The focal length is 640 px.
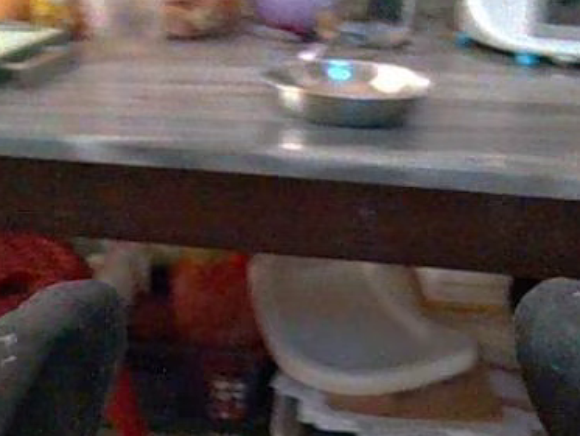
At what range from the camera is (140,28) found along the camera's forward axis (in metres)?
0.711

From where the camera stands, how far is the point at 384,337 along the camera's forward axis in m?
0.864

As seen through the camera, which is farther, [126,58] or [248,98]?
[126,58]

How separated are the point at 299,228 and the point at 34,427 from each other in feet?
1.169

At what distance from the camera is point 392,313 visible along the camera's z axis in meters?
0.915

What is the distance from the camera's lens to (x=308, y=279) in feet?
3.218

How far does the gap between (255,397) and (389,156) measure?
68.9 centimetres

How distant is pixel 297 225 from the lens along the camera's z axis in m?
0.418

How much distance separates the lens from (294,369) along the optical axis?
0.822m

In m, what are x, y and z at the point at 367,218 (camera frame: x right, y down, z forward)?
(0.050, 0.001, 0.407)

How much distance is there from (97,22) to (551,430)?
688mm

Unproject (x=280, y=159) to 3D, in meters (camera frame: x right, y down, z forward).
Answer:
(-0.005, -0.035, 0.393)

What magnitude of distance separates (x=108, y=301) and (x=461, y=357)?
0.805 m

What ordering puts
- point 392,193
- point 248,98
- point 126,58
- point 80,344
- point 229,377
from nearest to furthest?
point 80,344
point 392,193
point 248,98
point 126,58
point 229,377

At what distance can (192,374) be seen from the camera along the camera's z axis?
98.0 centimetres

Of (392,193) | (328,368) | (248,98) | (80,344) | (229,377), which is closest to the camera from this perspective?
(80,344)

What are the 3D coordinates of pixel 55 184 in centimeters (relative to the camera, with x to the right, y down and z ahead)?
(-16.0, -2.2, 42.9)

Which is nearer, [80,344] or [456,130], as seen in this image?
[80,344]

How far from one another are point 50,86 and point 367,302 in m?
0.575

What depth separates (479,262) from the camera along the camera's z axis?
413 mm

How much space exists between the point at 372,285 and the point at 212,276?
250mm

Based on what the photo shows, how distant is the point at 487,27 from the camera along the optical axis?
742mm
